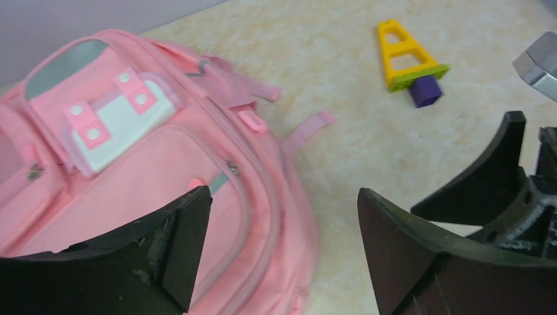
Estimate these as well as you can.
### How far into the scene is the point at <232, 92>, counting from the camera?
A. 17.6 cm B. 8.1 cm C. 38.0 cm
C

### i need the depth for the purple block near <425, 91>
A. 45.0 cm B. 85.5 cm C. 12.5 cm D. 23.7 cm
A

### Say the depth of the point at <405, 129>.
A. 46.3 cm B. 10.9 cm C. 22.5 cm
A

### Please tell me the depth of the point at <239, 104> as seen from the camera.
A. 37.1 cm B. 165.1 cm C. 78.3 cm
A

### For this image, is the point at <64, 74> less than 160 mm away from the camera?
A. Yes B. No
B

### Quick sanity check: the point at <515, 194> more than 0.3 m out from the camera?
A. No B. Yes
A

